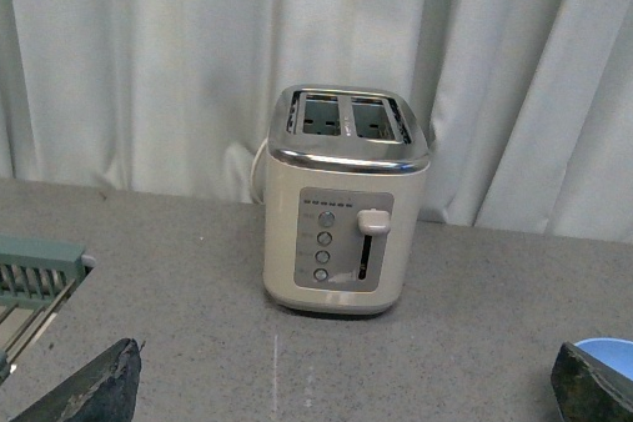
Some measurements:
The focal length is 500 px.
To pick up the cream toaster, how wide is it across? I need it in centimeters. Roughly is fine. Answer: 14 cm
